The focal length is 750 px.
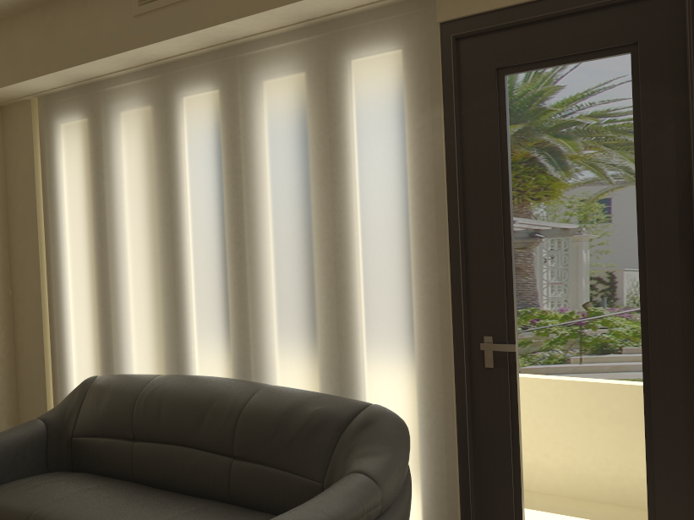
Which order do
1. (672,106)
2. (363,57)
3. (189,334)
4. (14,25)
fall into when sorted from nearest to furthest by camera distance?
1. (672,106)
2. (363,57)
3. (189,334)
4. (14,25)

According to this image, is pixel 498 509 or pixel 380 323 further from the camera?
pixel 380 323

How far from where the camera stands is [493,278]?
3107 millimetres

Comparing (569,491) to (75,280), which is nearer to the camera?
(569,491)

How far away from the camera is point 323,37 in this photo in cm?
349

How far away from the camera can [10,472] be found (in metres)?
3.81

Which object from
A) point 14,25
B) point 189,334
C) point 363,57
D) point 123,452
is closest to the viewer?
point 363,57

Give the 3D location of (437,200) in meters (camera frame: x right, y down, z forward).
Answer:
(0.38, -0.25, 3.19)

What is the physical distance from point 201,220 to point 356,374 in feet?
4.00

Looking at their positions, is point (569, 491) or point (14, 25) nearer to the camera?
point (569, 491)

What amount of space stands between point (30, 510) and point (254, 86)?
2.23 m

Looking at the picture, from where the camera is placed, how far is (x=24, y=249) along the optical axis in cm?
495

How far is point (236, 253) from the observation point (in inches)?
152

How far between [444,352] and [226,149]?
1.56 meters

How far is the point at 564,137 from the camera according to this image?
9.68ft

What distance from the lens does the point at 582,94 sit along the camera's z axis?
2.91 metres

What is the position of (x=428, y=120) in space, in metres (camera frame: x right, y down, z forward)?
(0.34, -0.59, 3.20)

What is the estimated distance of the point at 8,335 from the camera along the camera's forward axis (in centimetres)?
503

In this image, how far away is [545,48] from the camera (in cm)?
294

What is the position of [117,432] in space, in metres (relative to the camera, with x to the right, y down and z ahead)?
(-1.16, 0.88, 3.78)

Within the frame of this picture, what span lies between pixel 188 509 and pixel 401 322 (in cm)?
121

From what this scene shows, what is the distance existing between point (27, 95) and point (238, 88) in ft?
5.87

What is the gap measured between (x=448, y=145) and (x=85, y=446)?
2.44 metres
